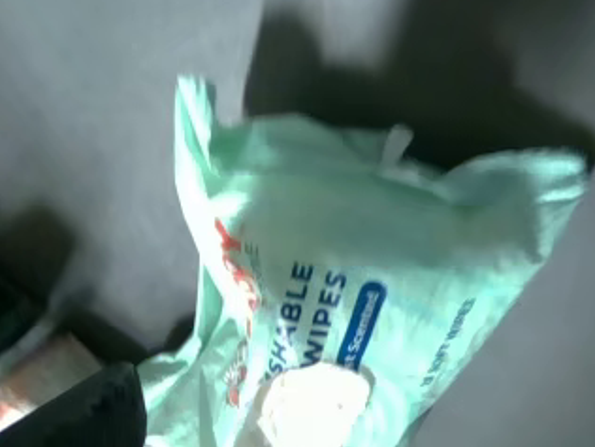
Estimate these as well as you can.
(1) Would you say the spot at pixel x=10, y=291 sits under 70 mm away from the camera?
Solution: No
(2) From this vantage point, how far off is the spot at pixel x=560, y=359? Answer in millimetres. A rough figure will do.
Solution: 136 mm
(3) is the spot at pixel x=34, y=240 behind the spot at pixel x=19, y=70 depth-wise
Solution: Yes
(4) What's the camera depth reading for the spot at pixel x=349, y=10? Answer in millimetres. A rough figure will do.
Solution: 115 mm
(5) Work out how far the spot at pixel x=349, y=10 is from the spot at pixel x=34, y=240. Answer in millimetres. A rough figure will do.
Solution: 103 mm
